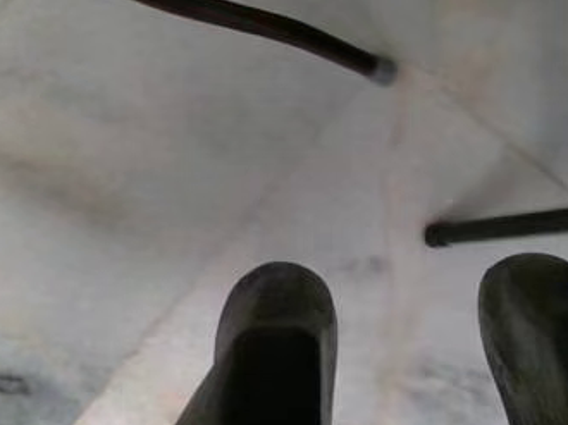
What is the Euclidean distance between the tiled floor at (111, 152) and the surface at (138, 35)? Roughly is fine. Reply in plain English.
roughly 113 millimetres
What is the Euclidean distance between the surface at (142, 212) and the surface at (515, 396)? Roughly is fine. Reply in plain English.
roughly 585 millimetres
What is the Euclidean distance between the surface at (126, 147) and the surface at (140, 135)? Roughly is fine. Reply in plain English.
roughly 17 millimetres
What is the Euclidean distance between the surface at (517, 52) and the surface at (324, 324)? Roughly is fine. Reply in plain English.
roughly 627 millimetres
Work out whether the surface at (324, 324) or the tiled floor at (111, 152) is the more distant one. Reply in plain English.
The tiled floor at (111, 152), by depth.
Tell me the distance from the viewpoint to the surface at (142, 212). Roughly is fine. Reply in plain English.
It's about 648 millimetres away.
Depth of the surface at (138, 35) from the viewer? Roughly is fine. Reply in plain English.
665 millimetres.
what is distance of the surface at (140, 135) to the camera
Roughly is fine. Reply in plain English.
Somewhere near 656 millimetres.
